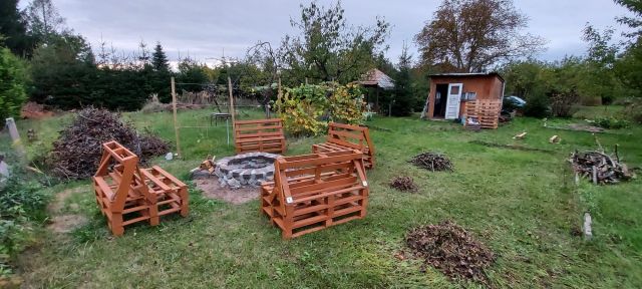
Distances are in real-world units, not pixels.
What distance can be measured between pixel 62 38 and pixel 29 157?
21459 mm

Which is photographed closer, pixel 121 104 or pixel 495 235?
pixel 495 235

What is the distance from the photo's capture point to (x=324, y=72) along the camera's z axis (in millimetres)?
13789

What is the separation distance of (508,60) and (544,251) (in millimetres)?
22752

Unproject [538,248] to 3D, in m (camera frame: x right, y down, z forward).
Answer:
(2.43, 1.16, 3.40)

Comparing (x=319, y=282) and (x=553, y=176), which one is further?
(x=553, y=176)

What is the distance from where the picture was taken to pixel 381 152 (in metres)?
7.79

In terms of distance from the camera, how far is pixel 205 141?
27.2ft

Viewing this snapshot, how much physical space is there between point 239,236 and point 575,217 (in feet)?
14.6

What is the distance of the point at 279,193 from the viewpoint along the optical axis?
3.50m

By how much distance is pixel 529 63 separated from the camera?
20.5 m

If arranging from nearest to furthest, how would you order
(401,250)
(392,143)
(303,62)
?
(401,250) → (392,143) → (303,62)

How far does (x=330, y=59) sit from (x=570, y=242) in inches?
452

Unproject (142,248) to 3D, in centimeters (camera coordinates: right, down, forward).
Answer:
(-188, 110, 321)

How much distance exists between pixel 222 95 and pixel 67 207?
7.30m

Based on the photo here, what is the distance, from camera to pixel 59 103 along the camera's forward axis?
50.8ft

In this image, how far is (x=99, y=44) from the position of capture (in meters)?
20.1

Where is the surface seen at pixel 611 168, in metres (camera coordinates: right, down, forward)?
(5.71, 0.46, 5.98)

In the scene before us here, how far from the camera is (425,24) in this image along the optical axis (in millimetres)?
22250

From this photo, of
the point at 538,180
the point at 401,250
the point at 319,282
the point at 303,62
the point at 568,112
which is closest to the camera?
the point at 319,282

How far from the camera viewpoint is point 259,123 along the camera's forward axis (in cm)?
753

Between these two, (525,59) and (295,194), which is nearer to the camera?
(295,194)

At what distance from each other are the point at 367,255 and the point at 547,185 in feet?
14.3
